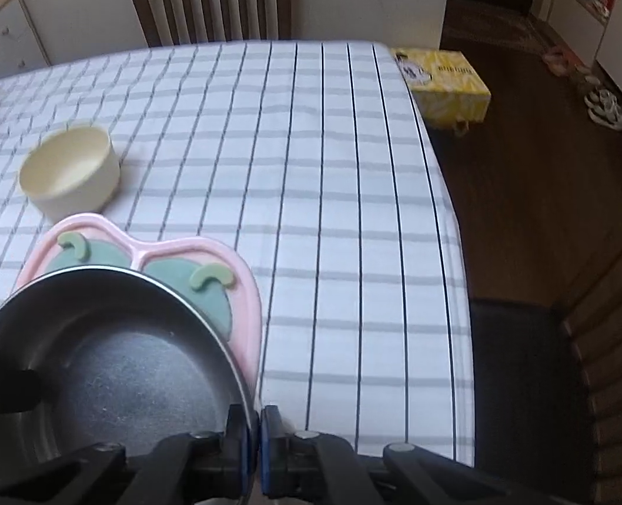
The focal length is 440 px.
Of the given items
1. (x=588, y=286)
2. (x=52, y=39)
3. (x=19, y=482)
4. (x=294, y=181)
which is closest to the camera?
(x=19, y=482)

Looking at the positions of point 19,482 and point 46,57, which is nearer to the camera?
point 19,482

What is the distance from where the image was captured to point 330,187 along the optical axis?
1.442ft

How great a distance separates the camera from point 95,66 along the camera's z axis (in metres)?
0.60

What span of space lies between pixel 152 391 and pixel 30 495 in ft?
0.32

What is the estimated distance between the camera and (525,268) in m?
1.27

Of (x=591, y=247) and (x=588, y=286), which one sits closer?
(x=588, y=286)

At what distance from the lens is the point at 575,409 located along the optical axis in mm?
618

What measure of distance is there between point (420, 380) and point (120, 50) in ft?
4.45

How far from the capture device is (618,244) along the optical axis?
560mm

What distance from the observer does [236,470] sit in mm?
88

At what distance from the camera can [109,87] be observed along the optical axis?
22.14 inches

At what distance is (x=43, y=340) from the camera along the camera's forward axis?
0.15 meters

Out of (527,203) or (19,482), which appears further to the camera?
(527,203)

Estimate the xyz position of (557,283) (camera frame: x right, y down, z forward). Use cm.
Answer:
(79.7, 7.3, 125.1)

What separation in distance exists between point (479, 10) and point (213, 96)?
2603mm

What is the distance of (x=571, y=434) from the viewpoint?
1.947 ft

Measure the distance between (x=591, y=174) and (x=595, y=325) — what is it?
1.26 meters

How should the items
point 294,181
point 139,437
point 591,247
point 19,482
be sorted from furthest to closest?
point 591,247 → point 294,181 → point 139,437 → point 19,482

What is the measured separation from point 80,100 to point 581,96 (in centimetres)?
230.7

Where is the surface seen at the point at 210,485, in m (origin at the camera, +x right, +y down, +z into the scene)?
(-0.022, 0.052, 0.086)

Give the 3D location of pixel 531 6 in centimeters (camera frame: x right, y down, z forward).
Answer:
(155.3, -172.3, 238.0)

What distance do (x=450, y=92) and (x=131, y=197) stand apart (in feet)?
3.23
